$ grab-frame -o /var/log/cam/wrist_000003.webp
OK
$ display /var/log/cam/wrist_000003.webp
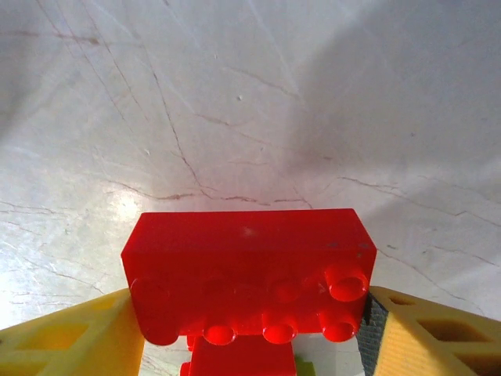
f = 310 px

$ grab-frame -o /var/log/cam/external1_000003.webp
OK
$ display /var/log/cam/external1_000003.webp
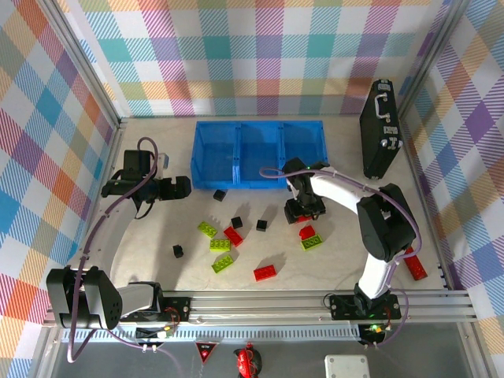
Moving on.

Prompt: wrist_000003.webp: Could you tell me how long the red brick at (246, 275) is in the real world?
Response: 6.3 cm

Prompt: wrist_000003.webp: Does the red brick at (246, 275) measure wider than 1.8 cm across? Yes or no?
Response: yes

